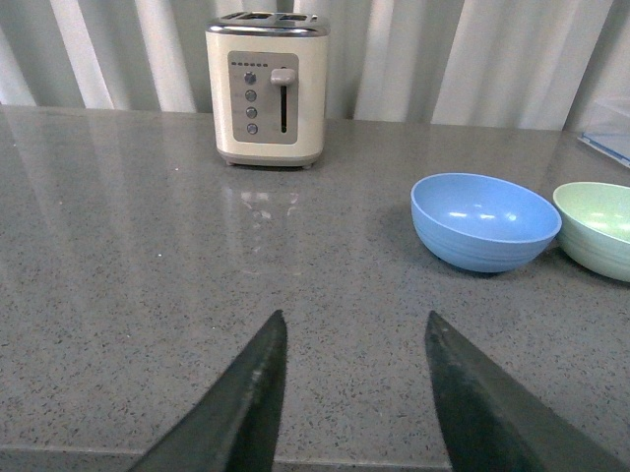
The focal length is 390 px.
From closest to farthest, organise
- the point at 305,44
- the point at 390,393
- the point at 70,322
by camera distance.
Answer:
the point at 390,393 → the point at 70,322 → the point at 305,44

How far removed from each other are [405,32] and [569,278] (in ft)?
1.72

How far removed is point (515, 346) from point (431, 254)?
0.12 meters

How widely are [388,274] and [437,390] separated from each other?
27.5cm

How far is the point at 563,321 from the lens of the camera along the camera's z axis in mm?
320

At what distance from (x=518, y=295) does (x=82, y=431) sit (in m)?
0.34

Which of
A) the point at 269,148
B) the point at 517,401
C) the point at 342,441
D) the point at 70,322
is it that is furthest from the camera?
the point at 269,148

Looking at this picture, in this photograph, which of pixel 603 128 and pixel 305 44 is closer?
pixel 305 44

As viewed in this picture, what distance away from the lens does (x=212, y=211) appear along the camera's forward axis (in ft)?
1.47

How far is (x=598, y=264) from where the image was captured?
1.157ft

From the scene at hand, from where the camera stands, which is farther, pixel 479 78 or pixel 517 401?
pixel 479 78

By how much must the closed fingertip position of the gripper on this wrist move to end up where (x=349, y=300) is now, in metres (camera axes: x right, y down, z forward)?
(0.021, 0.028, 0.229)

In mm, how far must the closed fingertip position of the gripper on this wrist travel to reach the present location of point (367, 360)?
189

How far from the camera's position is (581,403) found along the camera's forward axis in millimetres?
255

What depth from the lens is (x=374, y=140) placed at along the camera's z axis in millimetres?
689

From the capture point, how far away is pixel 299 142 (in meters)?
0.52

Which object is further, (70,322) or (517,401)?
(70,322)

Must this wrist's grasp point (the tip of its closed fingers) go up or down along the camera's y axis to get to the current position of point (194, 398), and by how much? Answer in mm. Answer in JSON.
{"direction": "down", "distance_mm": 78}

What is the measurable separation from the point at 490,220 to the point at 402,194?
0.395 ft

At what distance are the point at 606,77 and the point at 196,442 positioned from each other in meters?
0.94

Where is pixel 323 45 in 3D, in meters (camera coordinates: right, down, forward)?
(0.010, -0.236, 0.469)

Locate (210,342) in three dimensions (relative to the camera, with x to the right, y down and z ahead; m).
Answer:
(-0.076, 0.073, 0.285)

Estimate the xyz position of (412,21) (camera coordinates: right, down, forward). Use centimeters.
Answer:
(17.1, -38.5, 68.0)

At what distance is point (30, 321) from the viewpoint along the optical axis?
0.30m

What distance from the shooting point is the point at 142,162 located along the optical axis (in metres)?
0.56

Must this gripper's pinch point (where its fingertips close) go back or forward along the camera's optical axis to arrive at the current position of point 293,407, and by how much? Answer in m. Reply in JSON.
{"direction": "forward", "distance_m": 0.143}

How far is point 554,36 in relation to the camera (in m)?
0.69
